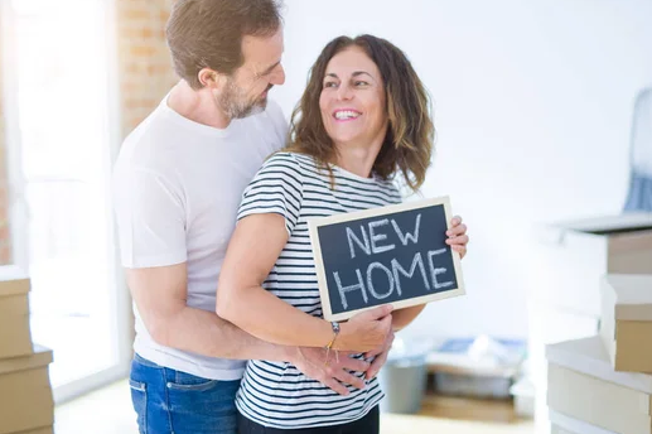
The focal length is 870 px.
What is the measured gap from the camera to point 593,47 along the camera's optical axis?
144 inches

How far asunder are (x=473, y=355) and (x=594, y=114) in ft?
3.84

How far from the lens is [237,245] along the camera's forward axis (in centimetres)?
149

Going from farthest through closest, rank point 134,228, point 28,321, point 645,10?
point 645,10 → point 28,321 → point 134,228

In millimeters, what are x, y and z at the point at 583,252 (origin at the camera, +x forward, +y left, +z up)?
(2909, -867, -121)

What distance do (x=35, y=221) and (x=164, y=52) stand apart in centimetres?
111

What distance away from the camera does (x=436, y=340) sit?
4148 mm

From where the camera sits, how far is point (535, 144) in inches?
151

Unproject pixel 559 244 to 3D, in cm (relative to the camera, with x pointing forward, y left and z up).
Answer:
(300, -81, -9)

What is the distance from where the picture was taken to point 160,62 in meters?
4.25

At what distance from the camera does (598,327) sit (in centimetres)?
295

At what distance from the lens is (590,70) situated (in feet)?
12.0

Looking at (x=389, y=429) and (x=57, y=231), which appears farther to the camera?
(x=57, y=231)

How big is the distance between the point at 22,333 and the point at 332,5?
241 cm

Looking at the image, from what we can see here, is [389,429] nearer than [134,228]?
No

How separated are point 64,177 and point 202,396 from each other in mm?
2726

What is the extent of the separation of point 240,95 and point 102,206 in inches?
108

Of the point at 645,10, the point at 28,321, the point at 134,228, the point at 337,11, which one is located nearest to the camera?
the point at 134,228

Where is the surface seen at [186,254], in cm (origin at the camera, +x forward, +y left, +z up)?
(154, 25, -7)

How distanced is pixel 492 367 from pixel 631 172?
40.1 inches

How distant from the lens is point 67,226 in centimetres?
465

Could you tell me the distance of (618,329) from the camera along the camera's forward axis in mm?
1891
